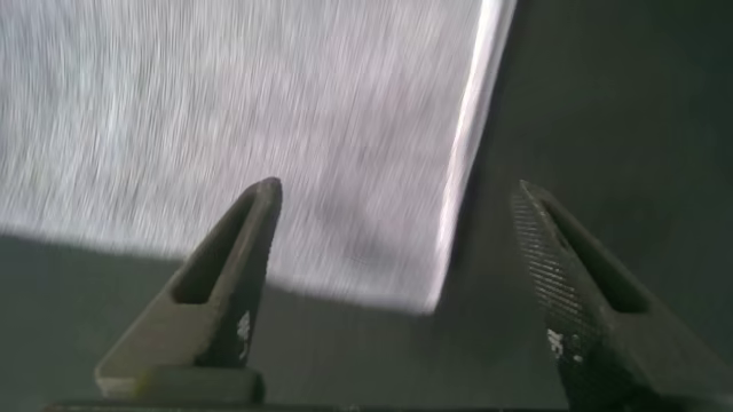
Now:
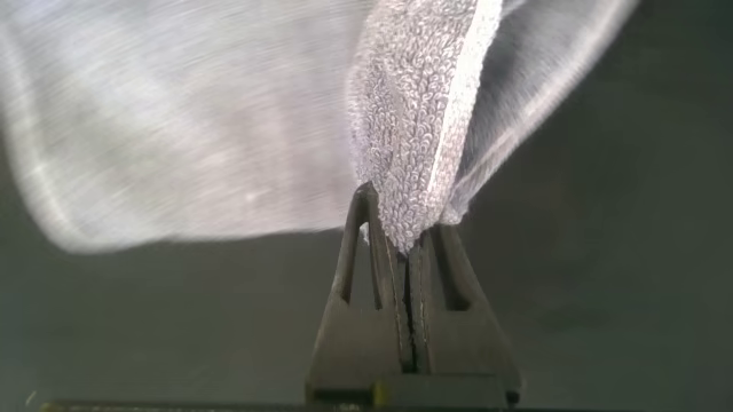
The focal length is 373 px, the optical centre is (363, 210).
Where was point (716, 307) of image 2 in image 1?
out of view
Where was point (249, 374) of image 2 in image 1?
out of view
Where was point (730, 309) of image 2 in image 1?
out of view
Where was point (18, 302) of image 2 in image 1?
out of view
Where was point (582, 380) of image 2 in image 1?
out of view
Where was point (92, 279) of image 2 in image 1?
out of view
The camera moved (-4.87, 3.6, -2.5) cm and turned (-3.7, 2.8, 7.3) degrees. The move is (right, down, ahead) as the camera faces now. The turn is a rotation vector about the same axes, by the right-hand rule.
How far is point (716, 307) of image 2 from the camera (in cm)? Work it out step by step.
In image 1: out of view, so can't triangulate
Estimated depth ≈ 23.4 cm
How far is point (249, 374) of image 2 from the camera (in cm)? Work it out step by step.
In image 1: out of view, so can't triangulate
Estimated depth ≈ 26.1 cm
